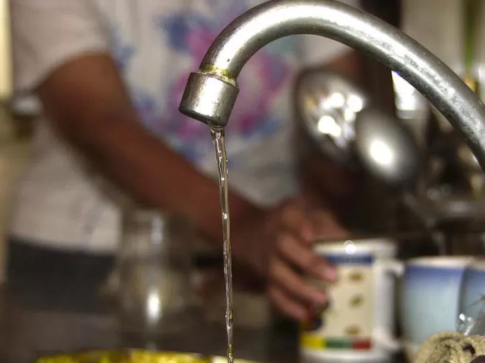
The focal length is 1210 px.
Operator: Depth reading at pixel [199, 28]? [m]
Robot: Roughly 1.55 m.
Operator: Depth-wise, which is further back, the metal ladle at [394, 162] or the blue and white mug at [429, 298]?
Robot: The metal ladle.
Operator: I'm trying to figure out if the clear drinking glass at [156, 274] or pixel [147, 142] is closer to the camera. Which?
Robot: The clear drinking glass at [156, 274].
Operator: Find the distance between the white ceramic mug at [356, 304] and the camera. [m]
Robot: Roughly 1.06 m.
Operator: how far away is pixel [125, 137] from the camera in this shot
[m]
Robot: Roughly 1.44 m.
